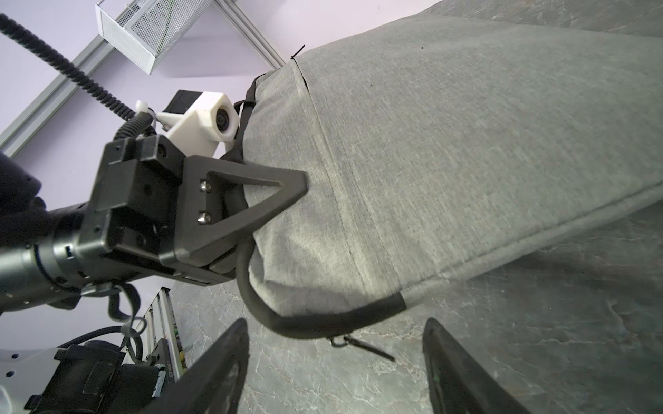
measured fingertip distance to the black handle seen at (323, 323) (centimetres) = 0.7
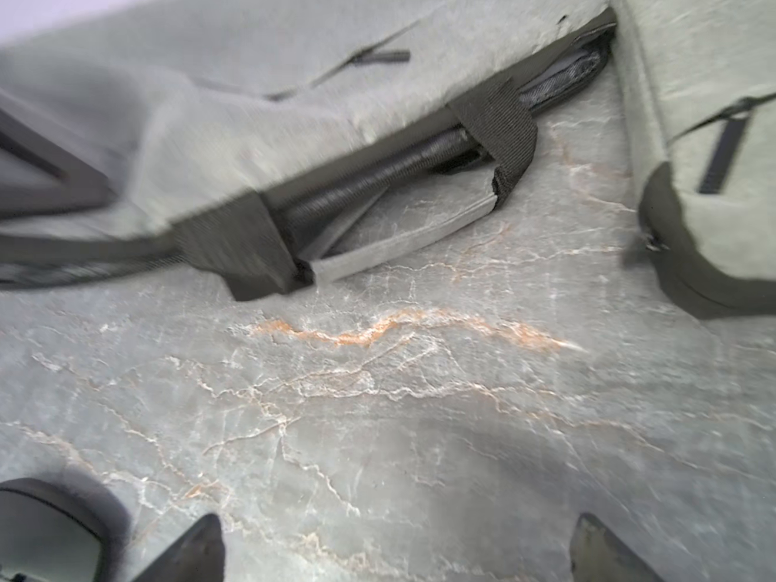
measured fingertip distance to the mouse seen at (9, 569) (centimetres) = 20.6
